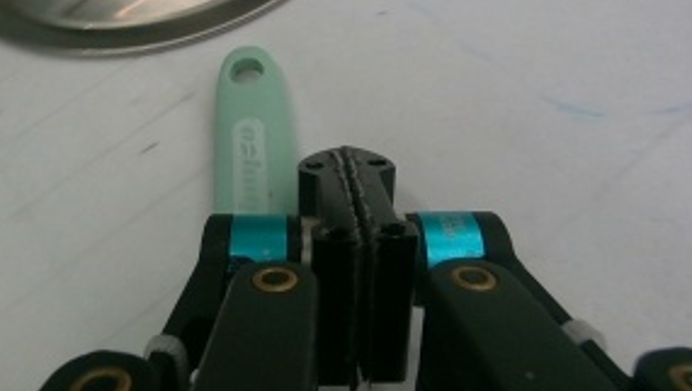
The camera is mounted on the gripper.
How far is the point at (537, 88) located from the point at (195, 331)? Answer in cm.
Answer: 9.7 centimetres
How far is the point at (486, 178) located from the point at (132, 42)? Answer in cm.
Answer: 9.6 centimetres
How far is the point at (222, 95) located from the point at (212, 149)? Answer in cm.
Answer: 1.3 centimetres
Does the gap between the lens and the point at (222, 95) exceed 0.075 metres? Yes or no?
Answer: yes
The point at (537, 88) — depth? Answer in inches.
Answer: 5.1 inches
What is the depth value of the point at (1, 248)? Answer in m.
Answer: 0.110 metres
